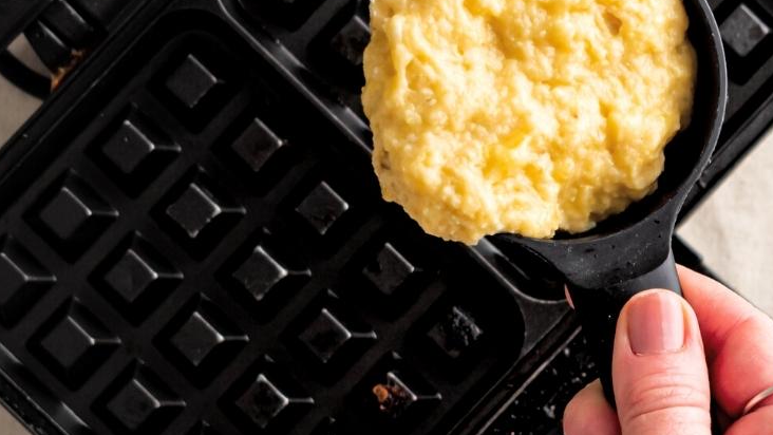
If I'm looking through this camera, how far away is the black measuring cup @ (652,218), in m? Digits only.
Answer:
0.494
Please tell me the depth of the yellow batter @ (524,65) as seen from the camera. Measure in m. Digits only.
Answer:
0.490
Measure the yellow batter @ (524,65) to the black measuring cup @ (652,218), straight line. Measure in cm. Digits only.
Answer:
4.6
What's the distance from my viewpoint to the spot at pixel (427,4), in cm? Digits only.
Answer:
49.0
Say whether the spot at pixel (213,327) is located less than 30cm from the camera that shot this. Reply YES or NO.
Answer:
NO
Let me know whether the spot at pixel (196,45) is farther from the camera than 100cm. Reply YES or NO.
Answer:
NO
